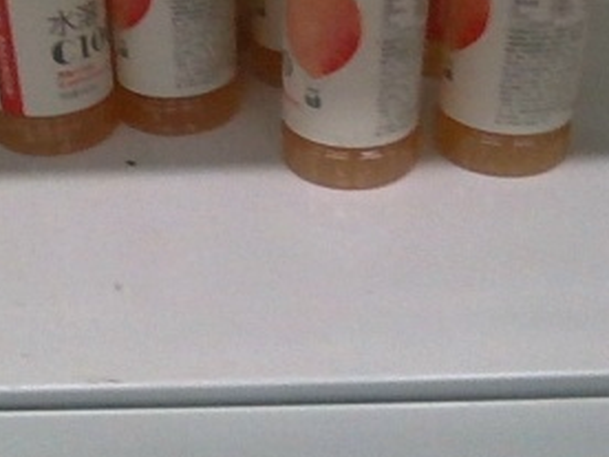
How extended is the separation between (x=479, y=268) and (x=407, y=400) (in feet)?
0.240

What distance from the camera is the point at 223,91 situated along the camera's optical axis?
0.432m

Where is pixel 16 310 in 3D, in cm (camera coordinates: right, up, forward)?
(-10.8, -3.1, 32.9)

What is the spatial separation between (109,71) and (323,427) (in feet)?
0.683

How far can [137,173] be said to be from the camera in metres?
0.408

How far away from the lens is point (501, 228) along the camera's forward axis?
37.8cm

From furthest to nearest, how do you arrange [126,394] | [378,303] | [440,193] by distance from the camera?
[440,193]
[378,303]
[126,394]

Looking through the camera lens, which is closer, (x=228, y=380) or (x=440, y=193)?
(x=228, y=380)

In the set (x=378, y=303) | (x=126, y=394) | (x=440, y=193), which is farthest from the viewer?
(x=440, y=193)

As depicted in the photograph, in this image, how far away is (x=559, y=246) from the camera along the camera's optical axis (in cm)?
36.9

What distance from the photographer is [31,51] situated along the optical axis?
0.385m

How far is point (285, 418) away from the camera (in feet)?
0.994

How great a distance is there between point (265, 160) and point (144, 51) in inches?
3.00

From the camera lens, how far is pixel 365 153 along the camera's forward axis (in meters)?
0.387

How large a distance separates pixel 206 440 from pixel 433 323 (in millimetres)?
92

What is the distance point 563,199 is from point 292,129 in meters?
0.123

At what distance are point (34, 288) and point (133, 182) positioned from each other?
8.1 cm

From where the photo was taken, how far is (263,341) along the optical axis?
1.048 feet

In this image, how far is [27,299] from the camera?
334mm

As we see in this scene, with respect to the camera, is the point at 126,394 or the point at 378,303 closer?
the point at 126,394

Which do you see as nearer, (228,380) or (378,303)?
(228,380)

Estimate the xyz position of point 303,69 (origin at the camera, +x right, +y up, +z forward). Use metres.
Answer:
(-0.001, 0.067, 0.371)

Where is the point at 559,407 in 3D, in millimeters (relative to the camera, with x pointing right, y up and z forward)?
(85, -60, 308)
